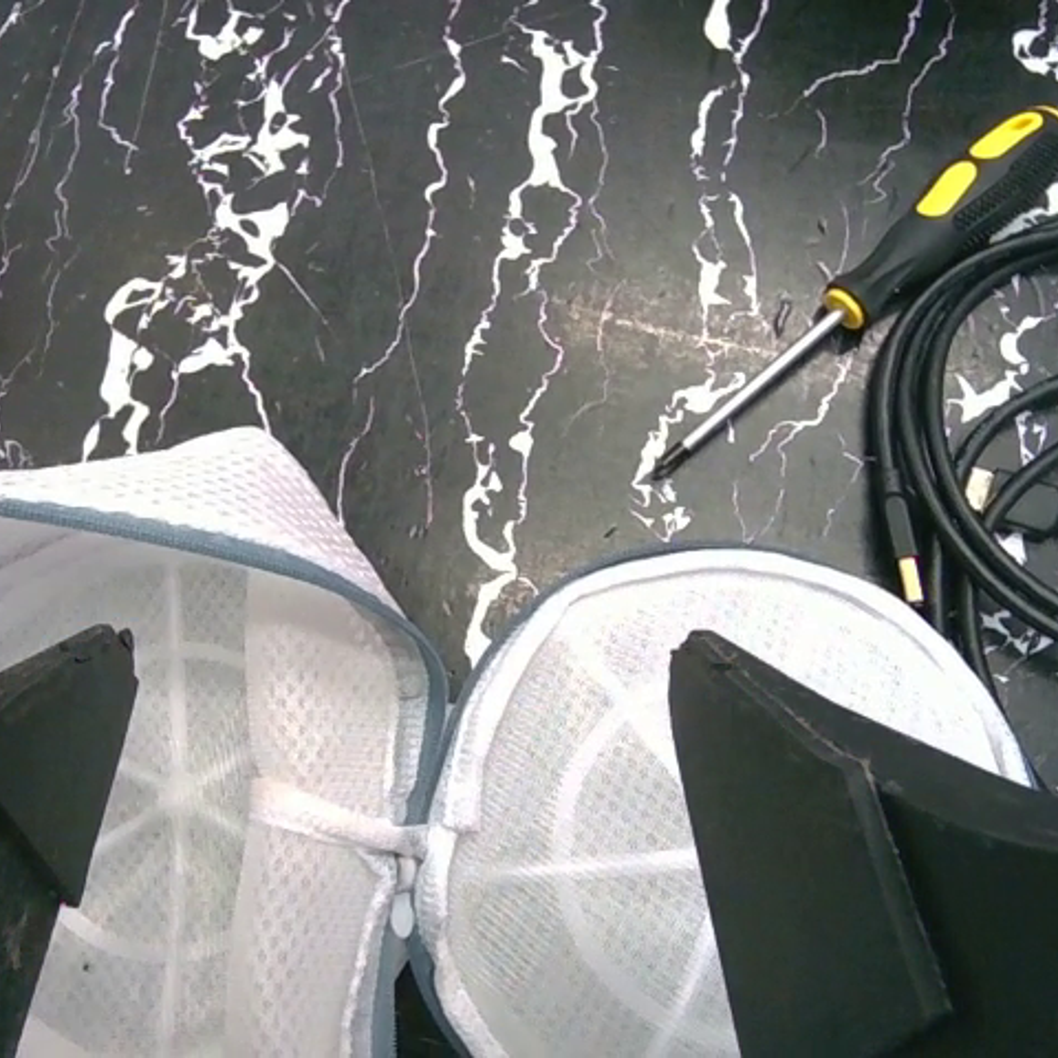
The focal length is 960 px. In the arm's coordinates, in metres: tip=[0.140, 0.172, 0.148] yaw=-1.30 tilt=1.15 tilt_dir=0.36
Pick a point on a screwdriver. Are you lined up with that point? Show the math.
Screwdriver: pixel (984, 188)
Spot straight below the gripper: (483, 708)
Offset right in the image ~ 0.147 m
Offset up in the image ~ 0.146 m
Image right, in the arm's axes = (cos(yaw), sin(yaw)) = (cos(-1.30), sin(-1.30)) = (0.267, -0.964)
Image up, in the arm's axes = (-sin(yaw), cos(yaw)) = (0.964, 0.267)
Move = offset right * image right + offset up * image up = 0.147 * (0.267, -0.964) + 0.146 * (0.964, 0.267) = (0.180, -0.103) m
Target = tip + move = (0.140, 0.172) + (0.180, -0.103) = (0.320, 0.069) m
Distance to move = sqrt(0.180**2 + (-0.103)**2) = 0.207 m
Lined up (within 0.02 m)? 0.207 >= 0.02, so no
